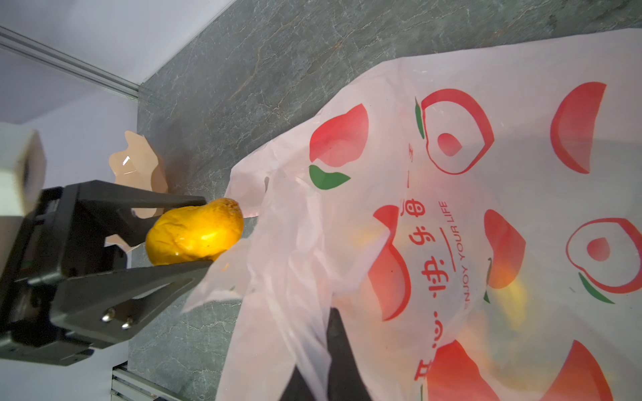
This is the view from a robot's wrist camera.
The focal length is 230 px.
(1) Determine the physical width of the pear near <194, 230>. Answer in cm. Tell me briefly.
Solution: About 3.9 centimetres across.
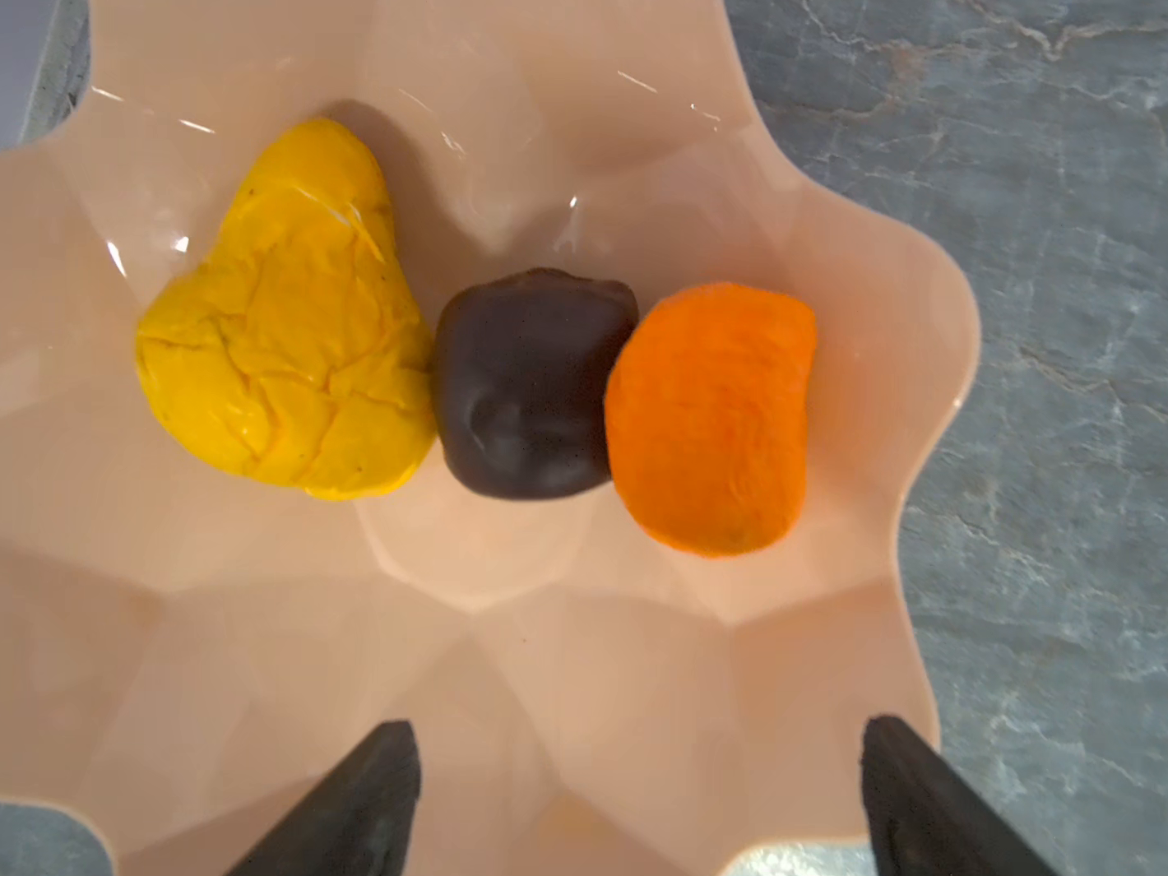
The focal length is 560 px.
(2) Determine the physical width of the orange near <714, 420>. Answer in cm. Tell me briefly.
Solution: About 4.2 centimetres across.
